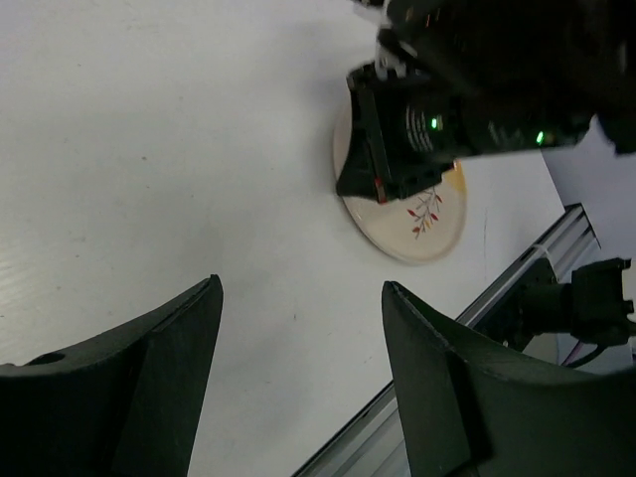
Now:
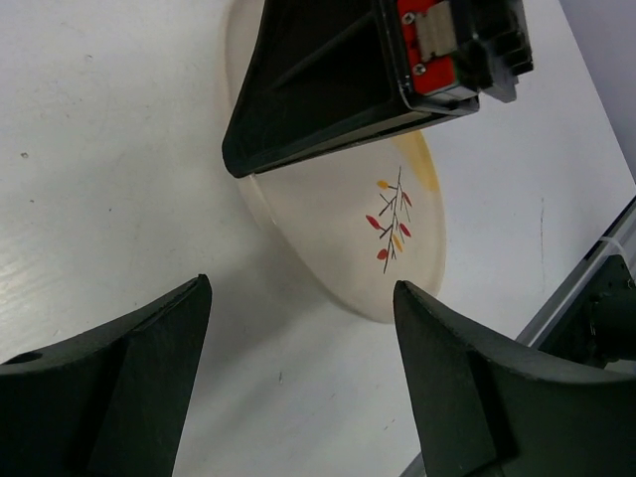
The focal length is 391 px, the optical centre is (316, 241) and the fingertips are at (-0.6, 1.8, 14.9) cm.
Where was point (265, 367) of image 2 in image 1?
[284, 308]
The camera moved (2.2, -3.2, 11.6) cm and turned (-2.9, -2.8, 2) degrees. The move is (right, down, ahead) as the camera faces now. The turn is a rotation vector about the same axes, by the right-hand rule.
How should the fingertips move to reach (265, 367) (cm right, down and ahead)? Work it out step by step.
In image 1: (284, 308)
Lens distortion: small
Without the rotation = (284, 308) rotated by (2.9, 2.8, -2) degrees = (305, 288)
Disparity in y = 288 − 367 = -79 px
Pixels from centre = 288 − 241 = 47 px
Depth = (focal length × move down − pixels from centre × move ahead) ÷ disparity = (391 × (-3.2) − 47 × 11.6) ÷ (-79) = (-1251.2 − 545.2) ÷ (-79) = -1796.4 ÷ (-79) = 22.7 cm
Right of the camera = (x − centre x) × depth ÷ focal length = (265 − 316) × 22.7 ÷ 391 = -3.0 cm
Down from the camera = (y − centre y) × depth ÷ focal length = (367 − 241) × 22.7 ÷ 391 = 7.3 cm
From the fingertips = (right, down, depth) − fingertips = (-3.0, 7.3, 22.7) − (-0.6, 1.8, 14.9) = (-2.4, 5.5, 7.8) cm
Is that point where the fingertips would close? no
